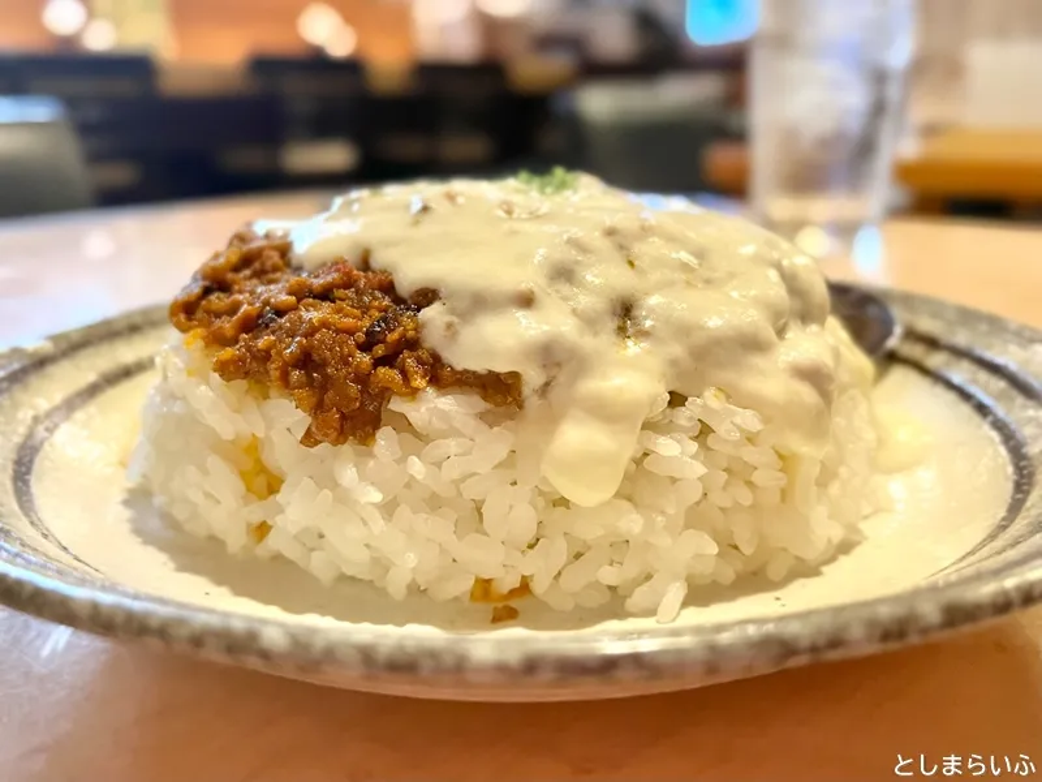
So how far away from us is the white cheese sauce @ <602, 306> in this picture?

Approx. 304 mm.

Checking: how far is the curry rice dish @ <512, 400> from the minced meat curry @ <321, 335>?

Approx. 41 mm.

